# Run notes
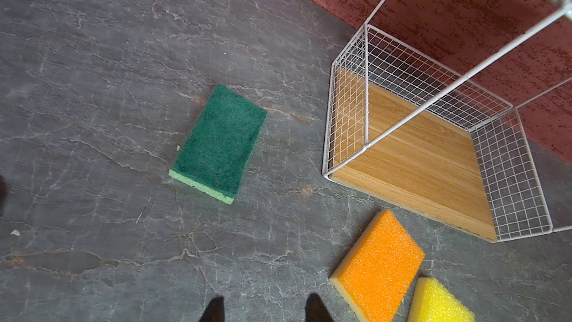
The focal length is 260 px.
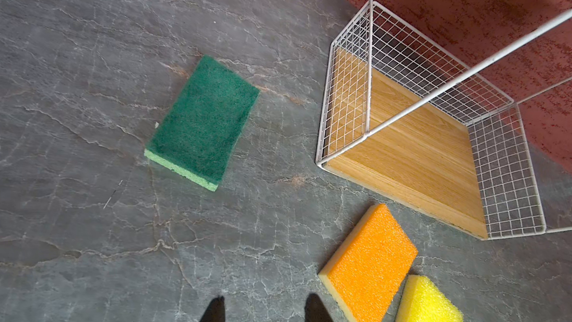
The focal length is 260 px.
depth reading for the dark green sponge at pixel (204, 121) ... 24.9cm.
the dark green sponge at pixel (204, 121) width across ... 6.6cm.
